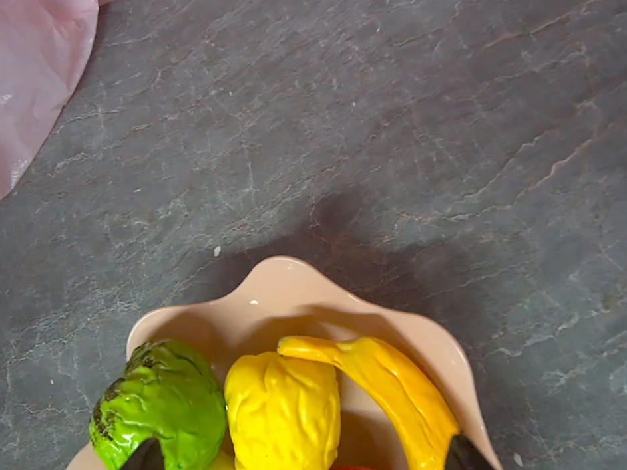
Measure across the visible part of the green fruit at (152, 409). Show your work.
Actual size ≈ 6.4 cm
Opposite edges: (113, 382), (215, 455)
Apparent size = sqrt((215 - 113)^2 + (455 - 382)^2) = 125 px
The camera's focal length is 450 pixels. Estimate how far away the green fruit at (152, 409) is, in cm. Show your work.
Depth = focal length * actual size / apparent size = 450 * 6.4 / 125 = 23.0 cm
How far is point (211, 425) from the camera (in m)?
0.234
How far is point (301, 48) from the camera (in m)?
0.377
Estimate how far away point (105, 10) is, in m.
0.474
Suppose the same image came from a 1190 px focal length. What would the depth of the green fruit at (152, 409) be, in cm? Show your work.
Depth = focal length * actual size / apparent size = 1190 * 6.4 / 125 = 60.9 cm
